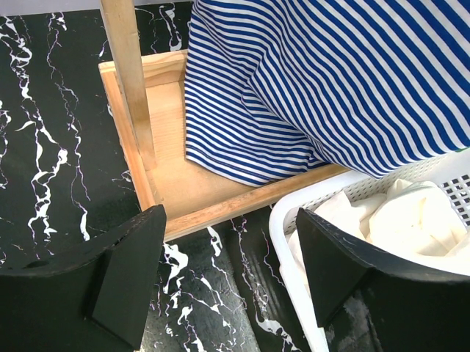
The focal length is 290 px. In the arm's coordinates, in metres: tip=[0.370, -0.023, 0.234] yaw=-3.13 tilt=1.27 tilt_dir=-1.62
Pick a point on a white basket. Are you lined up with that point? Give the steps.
White basket: at (449, 170)
Spot straight below the gripper: (198, 263)
Gap right in the image ≈ 0.355 m
Gap up in the image ≈ 0.136 m
Image right, in the arm's axes = (cos(yaw), sin(yaw)) = (cos(-3.13), sin(-3.13)) = (-1.000, -0.012)
Image up, in the arm's axes = (-sin(yaw), cos(yaw)) = (0.012, -1.000)
Move = gap right × image right + gap up × image up = 0.355 × (-1.000, -0.012) + 0.136 × (0.012, -1.000) = (-0.353, -0.140) m
Target = tip + move = (0.370, -0.023) + (-0.353, -0.140) = (0.017, -0.163) m
Length of the move = √((-0.353)² + (-0.140)²) = 0.380 m
Lined up (within 0.02 m)? 0.380 ≥ 0.02, so no
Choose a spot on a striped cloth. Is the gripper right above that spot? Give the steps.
Striped cloth: at (355, 73)
Spot straight below the gripper: (198, 263)
Gap right in the image ≈ 0.106 m
Gap up in the image ≈ 0.134 m
Image right, in the arm's axes = (cos(yaw), sin(yaw)) = (cos(-3.13), sin(-3.13)) = (-1.000, -0.012)
Image up, in the arm's axes = (-sin(yaw), cos(yaw)) = (0.012, -1.000)
Move = gap right × image right + gap up × image up = 0.106 × (-1.000, -0.012) + 0.134 × (0.012, -1.000) = (-0.104, -0.135) m
Target = tip + move = (0.370, -0.023) + (-0.104, -0.135) = (0.266, -0.158) m
Length of the move = √((-0.104)² + (-0.135)²) = 0.170 m
Lined up (within 0.02 m)? 0.170 ≥ 0.02, so no
